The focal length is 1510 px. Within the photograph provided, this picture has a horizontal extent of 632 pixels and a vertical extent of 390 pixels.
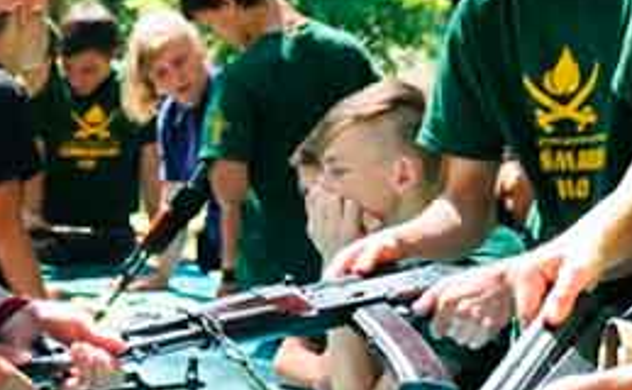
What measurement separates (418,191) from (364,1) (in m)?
11.5

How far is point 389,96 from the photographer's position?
14.4ft

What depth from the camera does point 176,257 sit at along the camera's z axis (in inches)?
262

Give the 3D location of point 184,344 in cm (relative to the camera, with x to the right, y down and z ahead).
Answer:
(-26, 29, 296)

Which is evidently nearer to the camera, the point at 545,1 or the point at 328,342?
the point at 545,1

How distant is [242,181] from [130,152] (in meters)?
1.84

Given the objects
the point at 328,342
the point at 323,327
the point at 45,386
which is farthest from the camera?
the point at 328,342

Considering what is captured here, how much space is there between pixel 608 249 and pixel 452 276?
0.55 meters

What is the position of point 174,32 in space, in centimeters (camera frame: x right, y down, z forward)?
(-63, -72, 664)

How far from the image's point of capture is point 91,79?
24.2ft

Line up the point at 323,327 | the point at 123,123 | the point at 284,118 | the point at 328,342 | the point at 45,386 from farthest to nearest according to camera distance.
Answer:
the point at 123,123
the point at 284,118
the point at 328,342
the point at 323,327
the point at 45,386

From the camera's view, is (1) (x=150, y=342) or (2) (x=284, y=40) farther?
(2) (x=284, y=40)

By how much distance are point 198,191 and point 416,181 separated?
2.01 meters

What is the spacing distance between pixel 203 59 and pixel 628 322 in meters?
4.68

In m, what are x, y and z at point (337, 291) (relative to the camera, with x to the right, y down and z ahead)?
(0.05, 0.20, 3.12)

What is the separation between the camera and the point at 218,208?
21.6ft

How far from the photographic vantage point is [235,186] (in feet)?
19.0

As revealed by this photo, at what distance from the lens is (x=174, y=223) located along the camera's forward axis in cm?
606

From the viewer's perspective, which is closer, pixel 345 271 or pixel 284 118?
pixel 345 271

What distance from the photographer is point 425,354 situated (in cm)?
284

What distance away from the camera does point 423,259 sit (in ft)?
11.3

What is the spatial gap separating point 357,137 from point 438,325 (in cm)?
144

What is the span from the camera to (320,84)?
5822 mm
